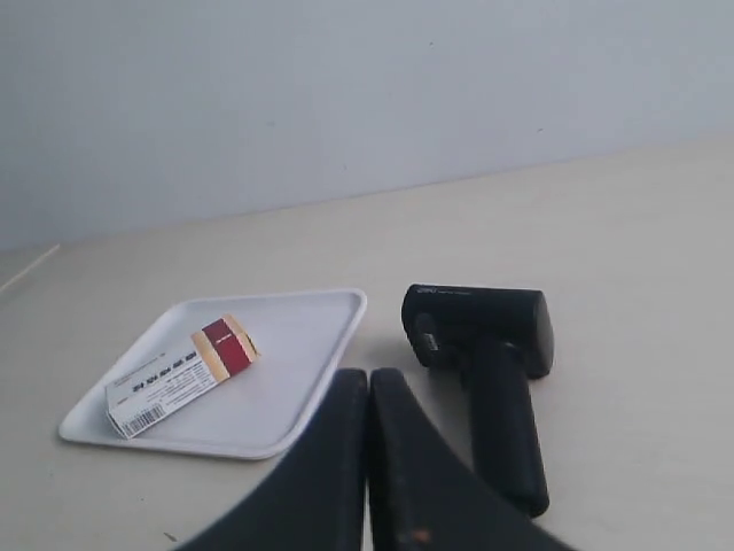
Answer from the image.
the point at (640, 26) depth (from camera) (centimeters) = 53
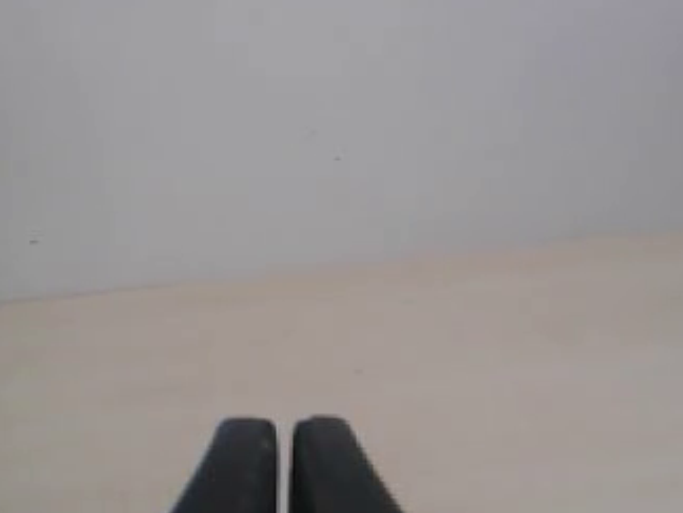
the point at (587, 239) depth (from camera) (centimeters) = 73
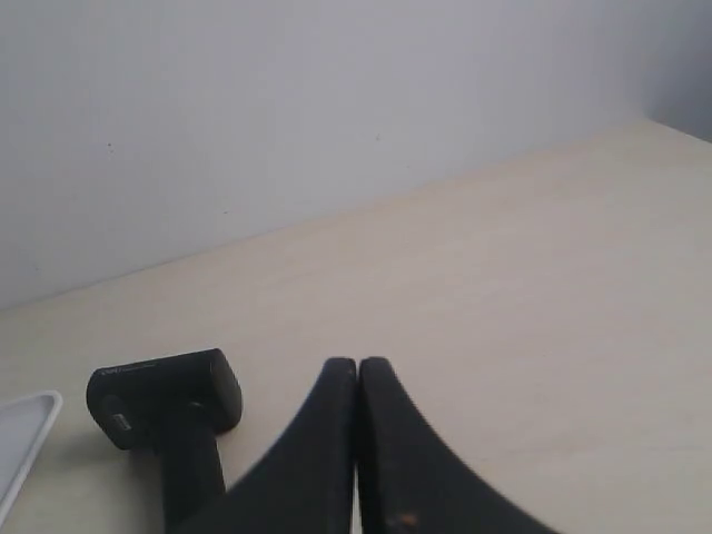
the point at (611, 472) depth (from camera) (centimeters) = 30
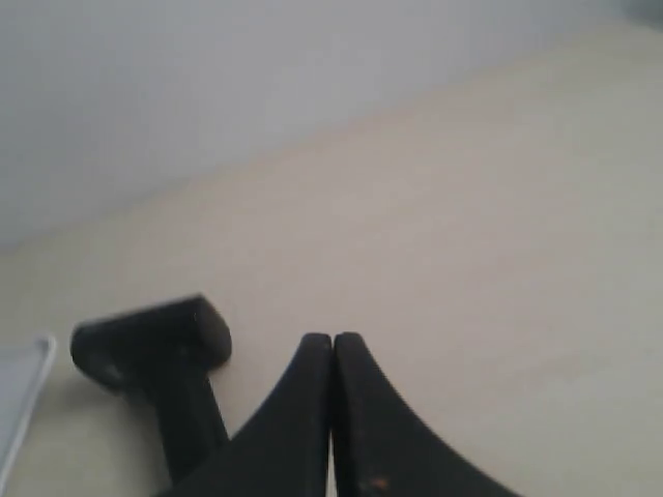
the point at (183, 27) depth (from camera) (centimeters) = 54
